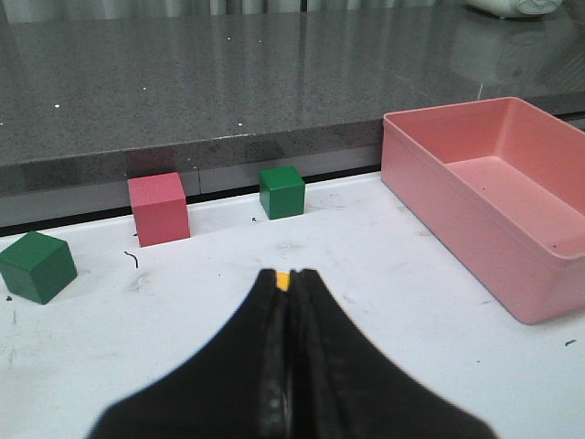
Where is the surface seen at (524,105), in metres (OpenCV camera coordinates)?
(0.347, -0.141, 0.680)

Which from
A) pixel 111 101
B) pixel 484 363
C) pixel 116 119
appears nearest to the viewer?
pixel 484 363

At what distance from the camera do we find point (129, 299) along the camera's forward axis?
462 mm

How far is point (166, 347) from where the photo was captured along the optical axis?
0.416 meters

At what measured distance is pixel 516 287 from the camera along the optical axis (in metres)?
0.446

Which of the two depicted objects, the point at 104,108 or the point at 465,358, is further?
the point at 104,108

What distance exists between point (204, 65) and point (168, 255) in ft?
1.280

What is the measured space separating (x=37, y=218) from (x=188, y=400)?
570mm

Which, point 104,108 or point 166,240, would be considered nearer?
point 166,240

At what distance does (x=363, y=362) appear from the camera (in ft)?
0.248

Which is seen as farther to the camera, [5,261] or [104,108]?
[104,108]

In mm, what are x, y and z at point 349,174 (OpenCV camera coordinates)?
(85, -38, 677)

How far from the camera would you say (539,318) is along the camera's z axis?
0.441 m

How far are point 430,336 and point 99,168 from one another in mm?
411

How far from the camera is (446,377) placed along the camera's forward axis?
402mm

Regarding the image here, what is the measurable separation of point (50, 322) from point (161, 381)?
1.431 ft

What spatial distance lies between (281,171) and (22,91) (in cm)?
40.3

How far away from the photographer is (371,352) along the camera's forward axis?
7.9cm

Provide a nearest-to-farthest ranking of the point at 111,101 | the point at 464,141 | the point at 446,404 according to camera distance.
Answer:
the point at 446,404
the point at 111,101
the point at 464,141

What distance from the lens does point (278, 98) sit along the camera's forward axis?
0.670 meters

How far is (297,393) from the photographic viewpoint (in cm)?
9.7

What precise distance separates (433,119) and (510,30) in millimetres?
590

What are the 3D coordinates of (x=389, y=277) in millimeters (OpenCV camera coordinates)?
(108, 87, 501)
